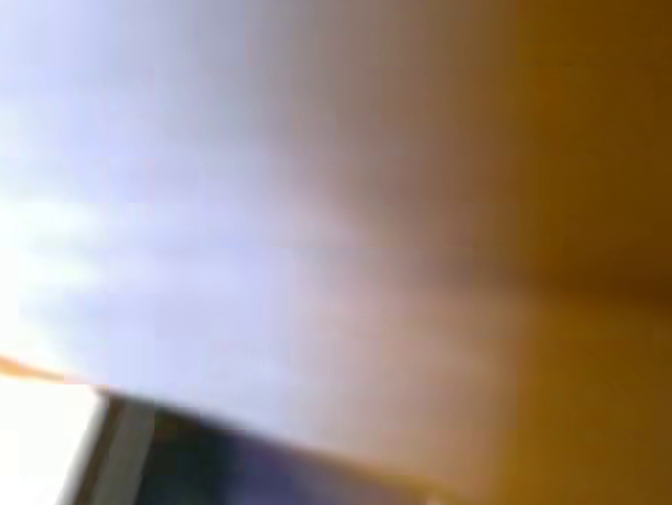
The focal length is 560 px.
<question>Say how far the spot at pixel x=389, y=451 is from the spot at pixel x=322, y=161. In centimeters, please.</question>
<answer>3.1</answer>
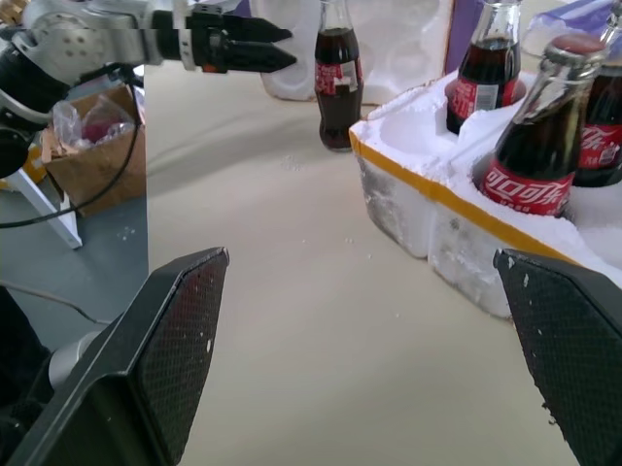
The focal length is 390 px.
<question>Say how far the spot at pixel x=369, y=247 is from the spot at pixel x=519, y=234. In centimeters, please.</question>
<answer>15.8</answer>
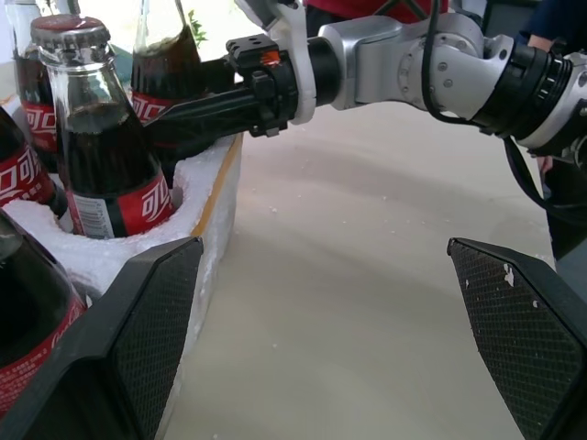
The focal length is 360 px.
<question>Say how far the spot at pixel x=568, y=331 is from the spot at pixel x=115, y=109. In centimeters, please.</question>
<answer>17.6</answer>
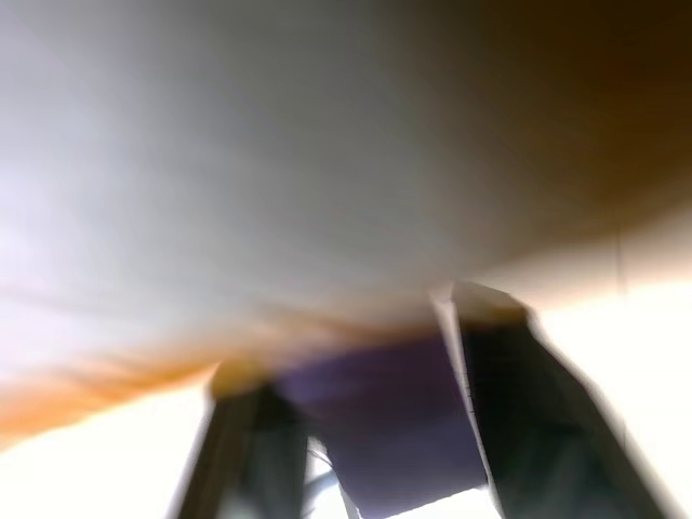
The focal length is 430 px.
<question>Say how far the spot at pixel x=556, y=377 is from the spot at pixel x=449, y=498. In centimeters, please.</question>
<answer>2.8</answer>
